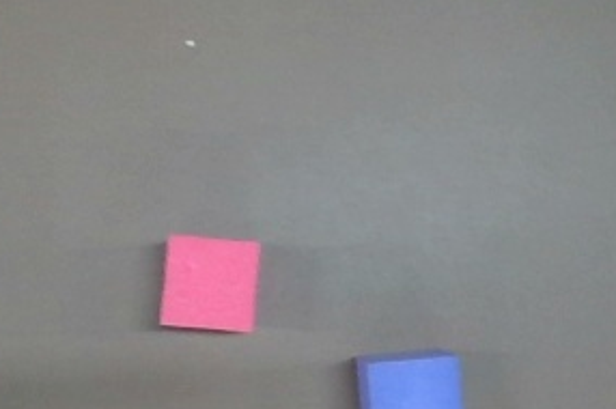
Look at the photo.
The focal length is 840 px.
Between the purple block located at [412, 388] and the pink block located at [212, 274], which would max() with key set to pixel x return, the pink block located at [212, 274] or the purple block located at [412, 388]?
The purple block

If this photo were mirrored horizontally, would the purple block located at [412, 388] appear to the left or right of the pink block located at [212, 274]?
Left

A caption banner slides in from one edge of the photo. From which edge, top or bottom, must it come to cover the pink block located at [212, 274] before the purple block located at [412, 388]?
Top

